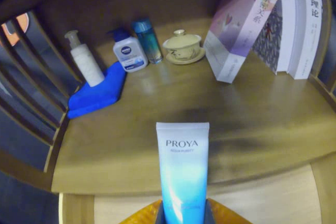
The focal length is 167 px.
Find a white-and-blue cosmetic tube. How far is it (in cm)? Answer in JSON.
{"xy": [183, 174], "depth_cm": 12.1}
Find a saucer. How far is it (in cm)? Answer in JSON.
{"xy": [186, 62], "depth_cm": 32.4}
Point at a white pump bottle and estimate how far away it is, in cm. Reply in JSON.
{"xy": [84, 59], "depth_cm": 29.1}
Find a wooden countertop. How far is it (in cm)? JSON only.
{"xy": [265, 118], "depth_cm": 22.3}
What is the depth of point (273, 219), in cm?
23.2
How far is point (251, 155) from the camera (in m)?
0.198
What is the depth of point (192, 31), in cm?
31.4
